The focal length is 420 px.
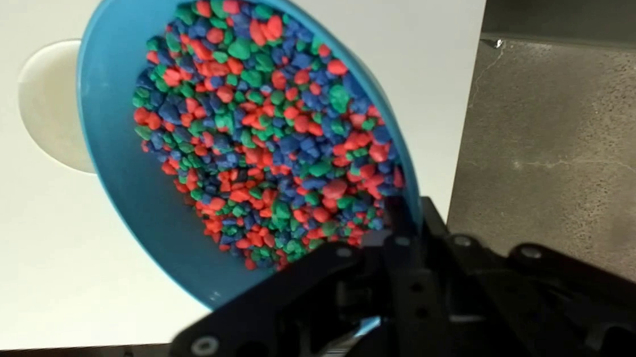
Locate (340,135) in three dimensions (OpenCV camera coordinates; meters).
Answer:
(0.010, -0.019, 0.179)

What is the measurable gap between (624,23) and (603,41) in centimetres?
3.2

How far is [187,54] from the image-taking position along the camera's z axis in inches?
7.64

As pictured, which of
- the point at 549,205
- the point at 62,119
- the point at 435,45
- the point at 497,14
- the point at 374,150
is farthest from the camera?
the point at 549,205

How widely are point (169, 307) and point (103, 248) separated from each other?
0.328 feet

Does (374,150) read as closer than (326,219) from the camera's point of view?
Yes

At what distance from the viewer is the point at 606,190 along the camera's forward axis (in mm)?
1374

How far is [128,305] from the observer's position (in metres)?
0.471

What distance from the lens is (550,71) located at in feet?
3.928

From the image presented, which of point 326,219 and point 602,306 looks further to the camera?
point 326,219

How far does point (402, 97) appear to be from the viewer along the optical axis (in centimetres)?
39.8

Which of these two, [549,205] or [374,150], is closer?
[374,150]

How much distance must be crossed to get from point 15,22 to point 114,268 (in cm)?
24.7

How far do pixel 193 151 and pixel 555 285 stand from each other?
0.175 meters

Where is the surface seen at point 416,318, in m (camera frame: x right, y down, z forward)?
(0.020, 0.029, 0.086)

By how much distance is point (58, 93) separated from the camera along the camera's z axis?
29.4cm

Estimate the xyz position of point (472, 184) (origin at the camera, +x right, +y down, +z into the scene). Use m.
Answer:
(0.499, 0.020, 1.337)

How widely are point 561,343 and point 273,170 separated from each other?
0.148 metres

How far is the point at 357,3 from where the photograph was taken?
0.361 m

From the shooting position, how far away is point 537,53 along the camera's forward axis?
46.22 inches

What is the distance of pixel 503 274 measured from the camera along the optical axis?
10.2 cm

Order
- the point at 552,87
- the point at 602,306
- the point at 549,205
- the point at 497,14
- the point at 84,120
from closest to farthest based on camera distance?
the point at 602,306 → the point at 84,120 → the point at 497,14 → the point at 552,87 → the point at 549,205

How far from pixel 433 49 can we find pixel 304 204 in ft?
0.811
